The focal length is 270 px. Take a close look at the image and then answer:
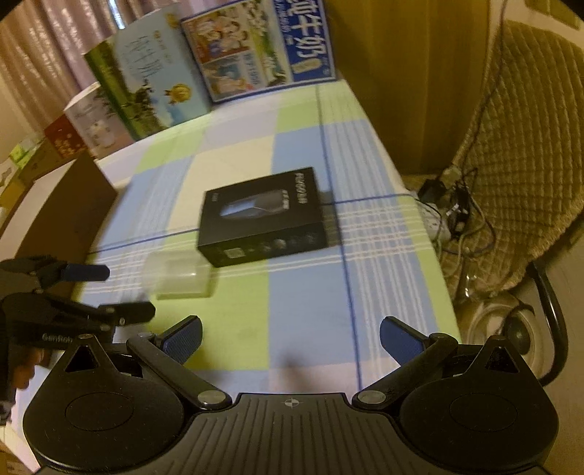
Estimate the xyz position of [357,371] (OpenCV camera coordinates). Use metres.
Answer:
(0.052, 0.095, 0.200)

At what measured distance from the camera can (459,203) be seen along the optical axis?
21.01 inches

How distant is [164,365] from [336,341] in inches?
6.77

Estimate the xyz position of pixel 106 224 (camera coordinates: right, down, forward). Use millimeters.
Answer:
(-320, -49, 389)

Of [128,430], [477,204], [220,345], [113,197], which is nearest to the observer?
[128,430]

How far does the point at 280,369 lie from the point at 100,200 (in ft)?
1.351

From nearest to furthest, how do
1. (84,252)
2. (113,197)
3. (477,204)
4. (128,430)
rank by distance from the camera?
(128,430), (84,252), (113,197), (477,204)

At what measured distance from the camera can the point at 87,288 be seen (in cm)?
31.8

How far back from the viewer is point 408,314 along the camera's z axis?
21.7 centimetres

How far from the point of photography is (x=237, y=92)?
0.511 m

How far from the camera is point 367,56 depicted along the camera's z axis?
51.8 cm

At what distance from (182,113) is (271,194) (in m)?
0.402

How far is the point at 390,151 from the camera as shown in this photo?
30.20 inches

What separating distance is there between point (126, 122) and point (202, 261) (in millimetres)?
473

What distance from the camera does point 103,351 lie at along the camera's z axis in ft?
0.218

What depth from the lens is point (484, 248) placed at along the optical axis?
1.840ft

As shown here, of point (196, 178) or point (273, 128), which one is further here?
point (273, 128)

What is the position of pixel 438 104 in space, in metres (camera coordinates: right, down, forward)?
(0.422, -0.426, 0.621)

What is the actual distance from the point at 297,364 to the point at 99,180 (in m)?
0.436

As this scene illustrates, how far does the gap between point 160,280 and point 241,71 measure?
1.490 ft

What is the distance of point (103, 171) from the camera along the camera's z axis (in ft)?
1.667

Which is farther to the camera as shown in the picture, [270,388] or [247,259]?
[247,259]
